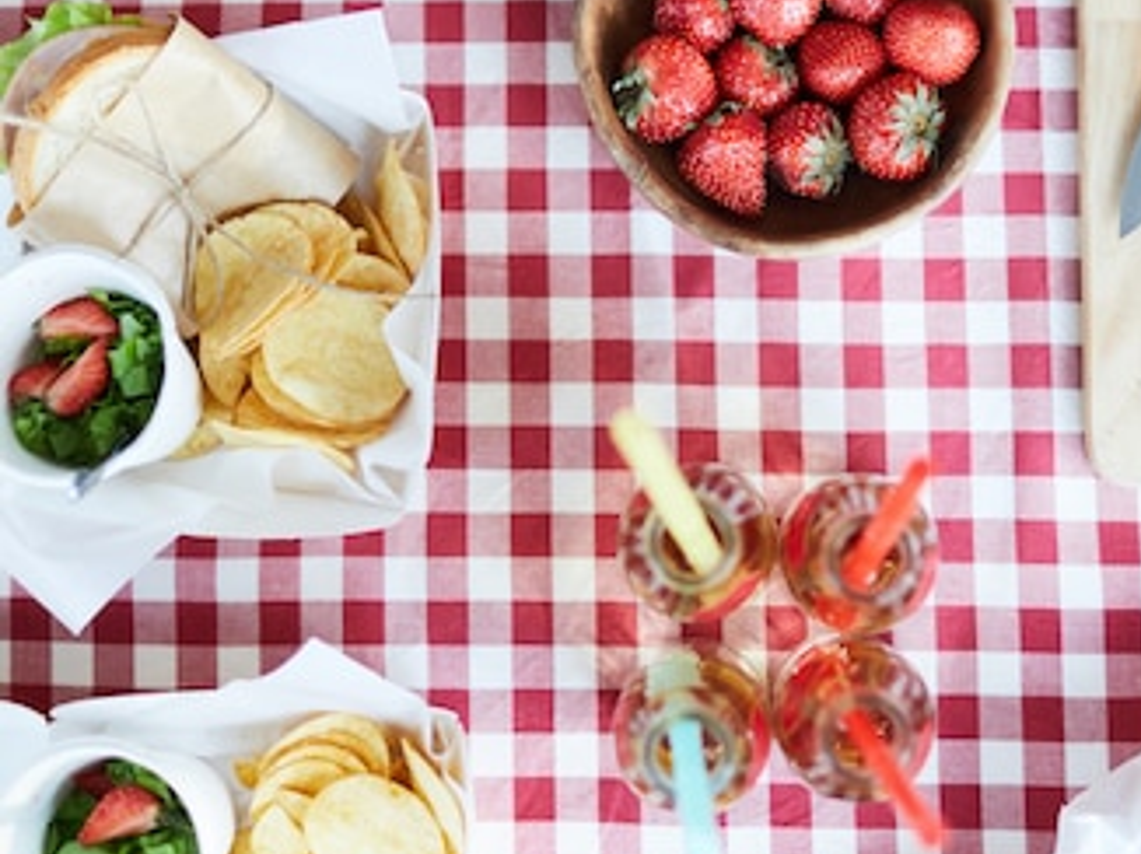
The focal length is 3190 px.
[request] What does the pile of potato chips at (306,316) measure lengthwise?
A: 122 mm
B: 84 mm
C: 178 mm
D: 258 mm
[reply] A
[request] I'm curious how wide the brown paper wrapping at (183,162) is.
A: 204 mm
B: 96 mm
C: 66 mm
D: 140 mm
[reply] B
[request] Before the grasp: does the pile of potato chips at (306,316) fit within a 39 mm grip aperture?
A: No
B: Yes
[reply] A
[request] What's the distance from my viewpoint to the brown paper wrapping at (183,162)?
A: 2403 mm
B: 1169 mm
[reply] B
